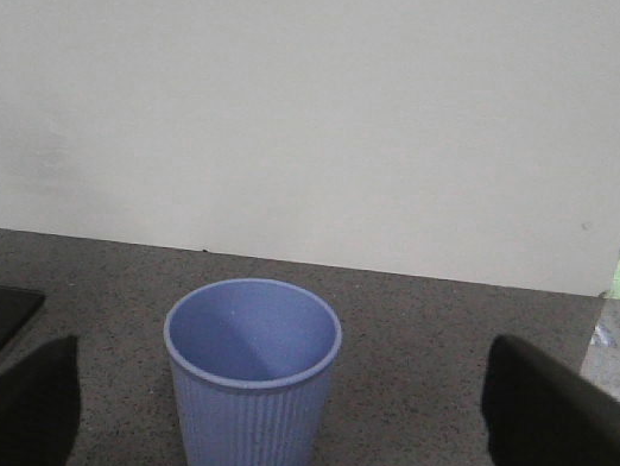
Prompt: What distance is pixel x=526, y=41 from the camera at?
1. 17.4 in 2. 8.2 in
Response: 1. 17.4 in

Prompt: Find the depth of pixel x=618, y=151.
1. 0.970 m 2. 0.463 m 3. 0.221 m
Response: 2. 0.463 m

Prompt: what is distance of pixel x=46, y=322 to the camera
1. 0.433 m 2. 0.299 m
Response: 1. 0.433 m

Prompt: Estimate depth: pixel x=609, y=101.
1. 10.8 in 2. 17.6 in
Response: 2. 17.6 in

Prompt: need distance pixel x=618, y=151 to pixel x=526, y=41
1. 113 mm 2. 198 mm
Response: 1. 113 mm

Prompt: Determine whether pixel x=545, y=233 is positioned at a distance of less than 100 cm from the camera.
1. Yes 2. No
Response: 1. Yes

